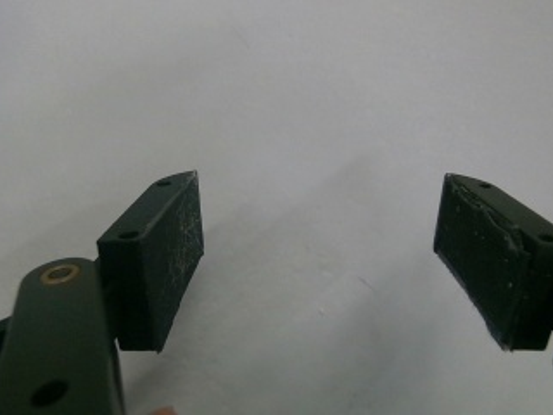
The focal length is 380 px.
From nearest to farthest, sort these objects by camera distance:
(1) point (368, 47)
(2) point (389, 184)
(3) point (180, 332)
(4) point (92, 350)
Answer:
(4) point (92, 350) → (3) point (180, 332) → (2) point (389, 184) → (1) point (368, 47)

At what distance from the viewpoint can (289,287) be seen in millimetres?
119

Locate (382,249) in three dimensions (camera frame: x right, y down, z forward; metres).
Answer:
(0.037, 0.015, 0.127)

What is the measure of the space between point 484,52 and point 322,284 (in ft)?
0.44

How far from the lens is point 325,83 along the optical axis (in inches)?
5.84

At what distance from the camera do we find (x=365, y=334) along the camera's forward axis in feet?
0.38

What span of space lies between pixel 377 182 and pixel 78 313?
0.10 m

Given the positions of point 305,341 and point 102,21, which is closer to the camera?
point 305,341

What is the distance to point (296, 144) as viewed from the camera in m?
0.14

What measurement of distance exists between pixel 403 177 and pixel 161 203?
0.301ft

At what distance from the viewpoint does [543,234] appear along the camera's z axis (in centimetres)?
7.0

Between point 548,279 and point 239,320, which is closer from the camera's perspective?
point 548,279

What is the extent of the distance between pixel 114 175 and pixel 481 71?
0.16 m

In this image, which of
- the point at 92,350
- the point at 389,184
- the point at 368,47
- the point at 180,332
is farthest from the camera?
the point at 368,47

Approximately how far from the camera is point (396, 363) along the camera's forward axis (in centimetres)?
11.5

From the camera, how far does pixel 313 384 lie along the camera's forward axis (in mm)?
110

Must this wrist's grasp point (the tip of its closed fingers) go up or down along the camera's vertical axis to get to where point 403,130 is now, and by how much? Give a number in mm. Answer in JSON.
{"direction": "up", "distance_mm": 26}

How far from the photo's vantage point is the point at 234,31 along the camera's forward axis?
0.495 ft

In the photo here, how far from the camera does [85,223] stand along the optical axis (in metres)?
0.12

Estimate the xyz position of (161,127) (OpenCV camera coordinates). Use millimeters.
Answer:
(-40, -28, 132)

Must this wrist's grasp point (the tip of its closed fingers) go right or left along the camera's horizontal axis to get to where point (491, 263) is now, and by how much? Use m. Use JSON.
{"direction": "right", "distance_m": 0.036}

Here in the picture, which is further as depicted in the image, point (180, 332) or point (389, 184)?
point (389, 184)

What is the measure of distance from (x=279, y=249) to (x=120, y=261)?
0.197 ft

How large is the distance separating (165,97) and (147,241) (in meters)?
0.08

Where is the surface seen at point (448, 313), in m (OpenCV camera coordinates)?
(0.058, 0.036, 0.123)

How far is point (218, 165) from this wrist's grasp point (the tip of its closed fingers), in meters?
0.04

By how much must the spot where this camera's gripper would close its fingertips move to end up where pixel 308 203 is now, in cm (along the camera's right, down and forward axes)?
(0.1, 0.3, 2.2)
